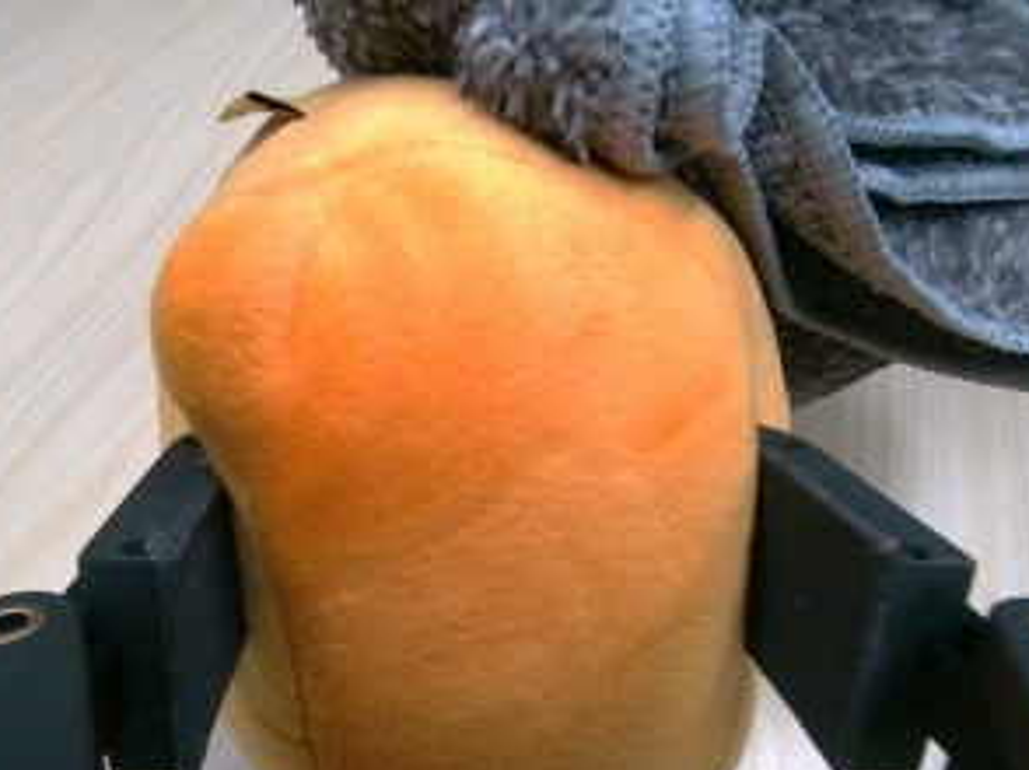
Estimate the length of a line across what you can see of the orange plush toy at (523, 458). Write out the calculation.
Actual span ≈ 5.7 cm
Edge pixels: (211, 458), (754, 458)
Span in the image = 754 - 211 = 543 px
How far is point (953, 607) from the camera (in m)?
0.07
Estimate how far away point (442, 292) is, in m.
0.07
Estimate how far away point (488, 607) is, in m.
0.07
